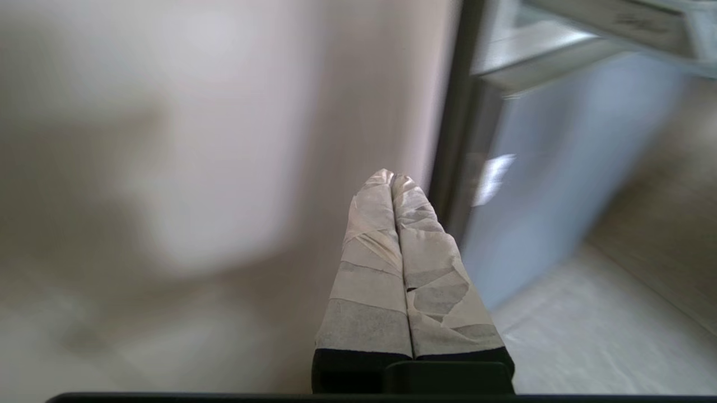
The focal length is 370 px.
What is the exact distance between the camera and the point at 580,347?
104.1 cm

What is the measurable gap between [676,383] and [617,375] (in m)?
0.147

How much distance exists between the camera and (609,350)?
103.5 centimetres

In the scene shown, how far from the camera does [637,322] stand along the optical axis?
1.069 m

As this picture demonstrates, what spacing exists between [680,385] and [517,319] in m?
0.419

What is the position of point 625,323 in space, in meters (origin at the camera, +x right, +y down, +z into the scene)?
(0.787, 0.350, 1.069)

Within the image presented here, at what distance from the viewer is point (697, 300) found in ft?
3.612

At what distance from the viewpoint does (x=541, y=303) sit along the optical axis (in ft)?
3.699

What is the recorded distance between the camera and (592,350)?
1.034 m

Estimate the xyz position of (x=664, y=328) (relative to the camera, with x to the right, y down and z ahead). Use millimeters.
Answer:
(899, 366, 1067)

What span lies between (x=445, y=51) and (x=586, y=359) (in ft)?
3.267

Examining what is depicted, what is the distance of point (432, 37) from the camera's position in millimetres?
436

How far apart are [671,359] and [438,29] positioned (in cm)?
116.3

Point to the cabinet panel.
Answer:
(195, 168)

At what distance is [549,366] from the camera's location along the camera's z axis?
1006mm
